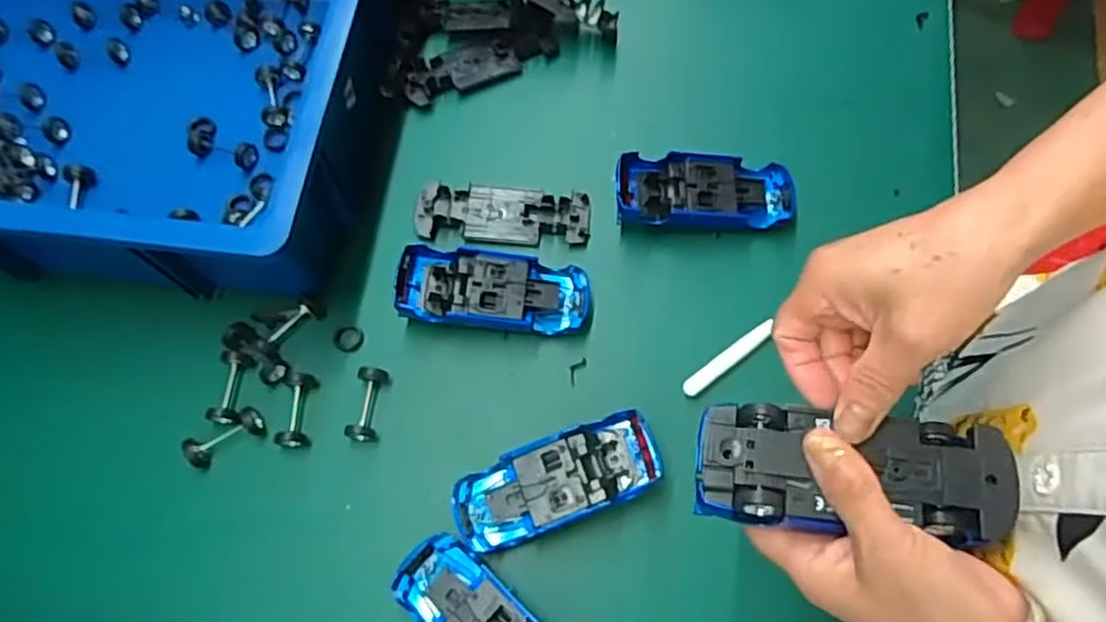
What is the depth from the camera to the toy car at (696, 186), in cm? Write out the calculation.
Edge pixels: (616, 186), (795, 196)
Actual size across the line of sight: about 12.9 cm
Apparent size = sqrt((795 - 616)^2 + (196 - 186)^2) = 179 px
Focal length: about 730 px
Depth = focal length * actual size / apparent size = 730 * 12.9 / 179 = 52.6 cm
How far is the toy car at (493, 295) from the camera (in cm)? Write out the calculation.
Edge pixels: (396, 278), (593, 300)
Actual size across the line of sight: about 13.6 cm
Apparent size = sqrt((593 - 396)^2 + (300 - 278)^2) = 198 px
Depth = focal length * actual size / apparent size = 730 * 13.6 / 198 = 50.1 cm
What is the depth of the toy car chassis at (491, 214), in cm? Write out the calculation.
Edge pixels: (414, 211), (589, 220)
Actual size across the line of sight: about 12.8 cm
Apparent size = sqrt((589 - 414)^2 + (220 - 211)^2) = 175 px
Depth = focal length * actual size / apparent size = 730 * 12.8 / 175 = 53.4 cm
